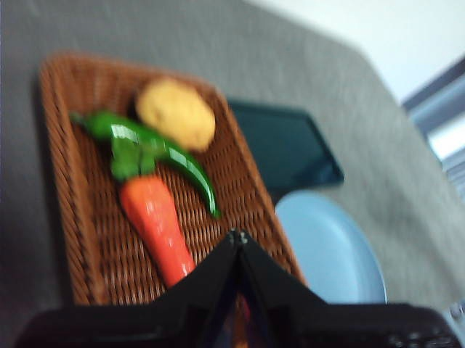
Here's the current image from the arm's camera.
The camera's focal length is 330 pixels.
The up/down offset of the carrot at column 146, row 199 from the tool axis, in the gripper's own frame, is 4.8 cm down.
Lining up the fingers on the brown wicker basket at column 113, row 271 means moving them 10.4 cm left and 10.2 cm down.
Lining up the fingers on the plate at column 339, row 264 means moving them 14.1 cm right and 20.7 cm down.
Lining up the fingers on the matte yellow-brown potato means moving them 6.9 cm left and 1.8 cm up.
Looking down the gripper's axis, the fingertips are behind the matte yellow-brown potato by 22.6 cm.
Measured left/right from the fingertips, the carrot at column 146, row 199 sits 7.9 cm left.
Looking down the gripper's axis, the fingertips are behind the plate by 27.0 cm.
